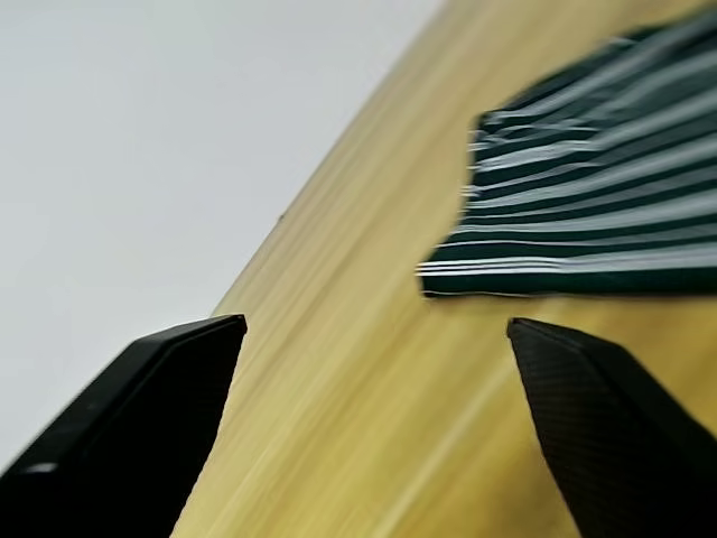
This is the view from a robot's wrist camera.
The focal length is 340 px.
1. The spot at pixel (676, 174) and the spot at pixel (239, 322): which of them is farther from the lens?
the spot at pixel (676, 174)
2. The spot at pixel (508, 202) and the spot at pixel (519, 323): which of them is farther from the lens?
the spot at pixel (508, 202)
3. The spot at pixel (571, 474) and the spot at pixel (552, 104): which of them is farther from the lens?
the spot at pixel (552, 104)
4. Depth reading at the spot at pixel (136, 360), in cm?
~6.2 centimetres
